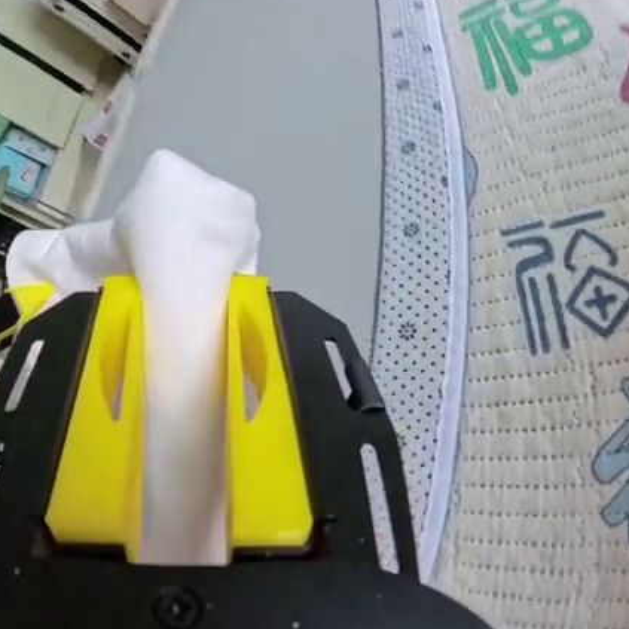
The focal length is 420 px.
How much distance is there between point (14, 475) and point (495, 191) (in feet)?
0.999

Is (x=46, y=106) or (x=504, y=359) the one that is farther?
(x=46, y=106)

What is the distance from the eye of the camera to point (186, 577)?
0.048 meters

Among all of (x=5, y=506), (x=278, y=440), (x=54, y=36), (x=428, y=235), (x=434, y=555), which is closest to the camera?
(x=5, y=506)

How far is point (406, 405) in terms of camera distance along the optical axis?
25.3cm

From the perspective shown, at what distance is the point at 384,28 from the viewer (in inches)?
14.71

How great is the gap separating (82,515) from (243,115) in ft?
1.598

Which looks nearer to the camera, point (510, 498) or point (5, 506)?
point (5, 506)

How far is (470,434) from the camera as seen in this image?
0.244 metres

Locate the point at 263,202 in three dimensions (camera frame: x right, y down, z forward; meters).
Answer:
(-0.045, -0.105, 0.386)

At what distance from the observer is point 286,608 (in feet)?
0.159

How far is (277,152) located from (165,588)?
16.02 inches

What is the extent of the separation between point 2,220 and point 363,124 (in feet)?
7.965

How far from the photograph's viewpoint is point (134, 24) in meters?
1.756

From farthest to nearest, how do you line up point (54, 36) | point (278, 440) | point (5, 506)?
point (54, 36) > point (278, 440) > point (5, 506)

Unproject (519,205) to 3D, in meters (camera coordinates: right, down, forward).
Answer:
(0.139, -0.068, 0.265)

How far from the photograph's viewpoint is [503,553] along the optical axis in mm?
211

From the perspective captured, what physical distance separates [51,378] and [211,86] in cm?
58.2

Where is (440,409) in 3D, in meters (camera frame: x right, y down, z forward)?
(0.076, 0.055, 0.245)

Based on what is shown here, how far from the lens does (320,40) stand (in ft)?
1.399

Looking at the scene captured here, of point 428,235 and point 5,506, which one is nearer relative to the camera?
point 5,506

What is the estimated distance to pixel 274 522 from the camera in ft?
0.209

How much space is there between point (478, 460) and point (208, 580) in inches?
8.82
